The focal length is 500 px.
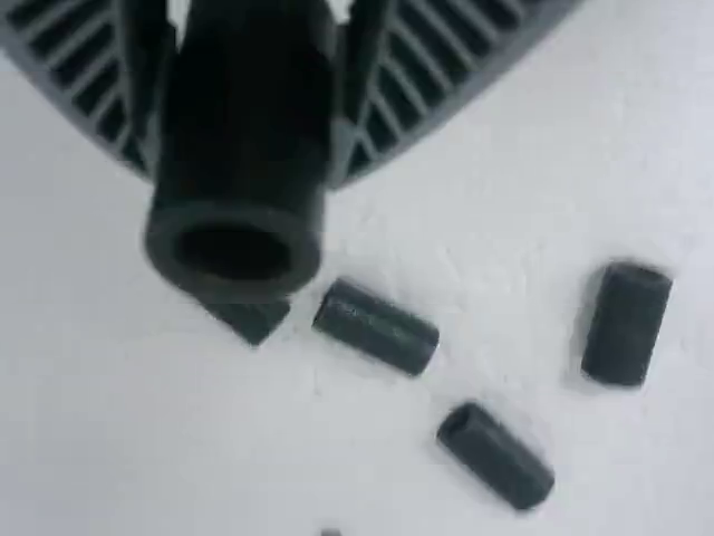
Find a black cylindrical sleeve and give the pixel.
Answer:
(240, 213)

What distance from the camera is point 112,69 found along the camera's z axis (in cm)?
5.5

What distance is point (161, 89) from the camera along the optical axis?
0.061 m
